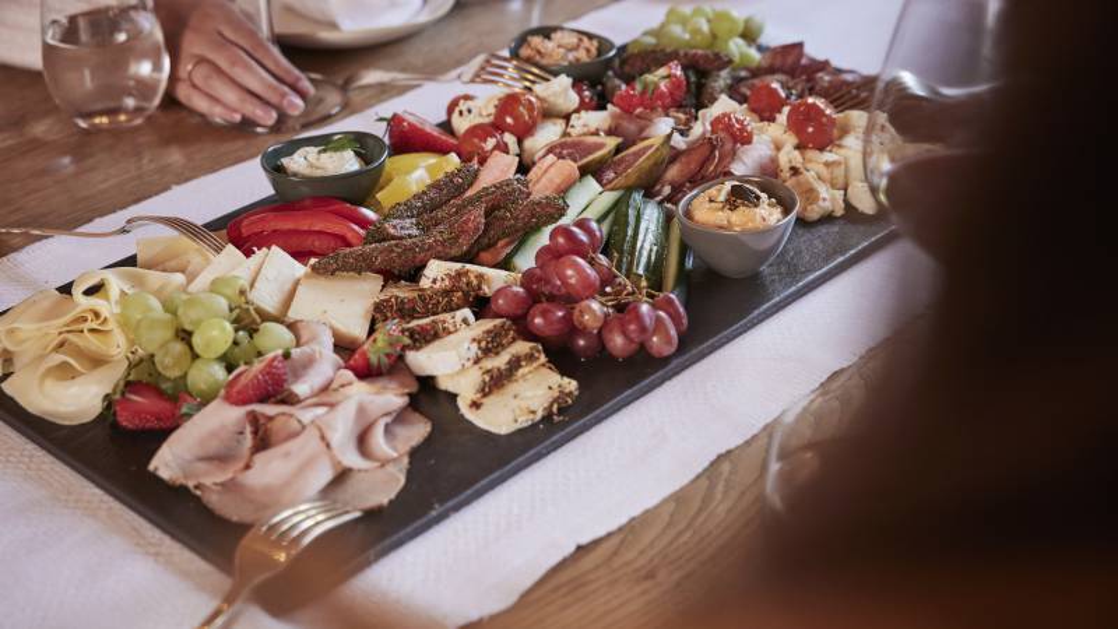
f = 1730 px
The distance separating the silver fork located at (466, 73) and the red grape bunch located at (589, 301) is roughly 44 centimetres.
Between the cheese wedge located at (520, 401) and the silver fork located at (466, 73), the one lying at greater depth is the silver fork.
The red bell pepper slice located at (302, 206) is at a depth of 108 centimetres.
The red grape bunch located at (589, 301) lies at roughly 95 centimetres from the camera.
